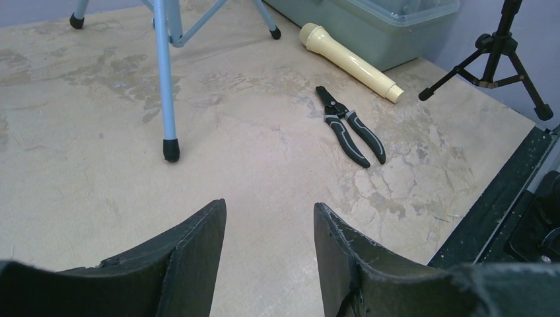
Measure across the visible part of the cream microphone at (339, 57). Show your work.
Real size ~ 23.2 cm
Opposite edges: (301, 28), (397, 101)
Apparent size = sqrt((397 - 301)**2 + (101 - 28)**2) = 121 px
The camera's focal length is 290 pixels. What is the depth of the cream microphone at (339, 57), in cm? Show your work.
Distance = focal length * real size / apparent size = 290 * 23.2 / 121 = 55.6 cm
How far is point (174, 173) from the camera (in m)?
0.34
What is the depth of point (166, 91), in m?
0.33
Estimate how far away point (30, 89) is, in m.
0.40
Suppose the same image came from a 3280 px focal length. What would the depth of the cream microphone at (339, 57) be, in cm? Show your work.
Distance = focal length * real size / apparent size = 3280 * 23.2 / 121 = 628.9 cm
